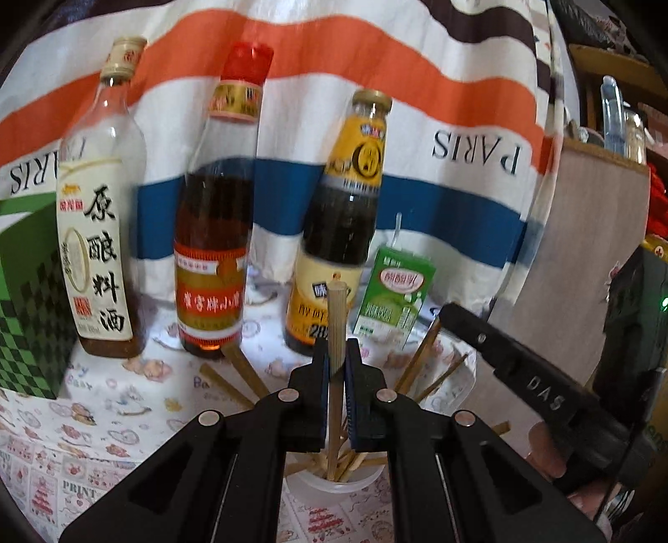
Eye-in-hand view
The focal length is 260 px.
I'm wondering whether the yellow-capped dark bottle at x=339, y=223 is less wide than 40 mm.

no

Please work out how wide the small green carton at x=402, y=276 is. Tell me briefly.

Looks like 63 mm.

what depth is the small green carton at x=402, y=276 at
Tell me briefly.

Close to 261 mm.

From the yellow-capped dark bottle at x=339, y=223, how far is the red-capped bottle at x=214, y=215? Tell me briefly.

Approximately 92 mm.

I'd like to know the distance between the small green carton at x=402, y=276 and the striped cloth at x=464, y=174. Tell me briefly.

approx 133 mm

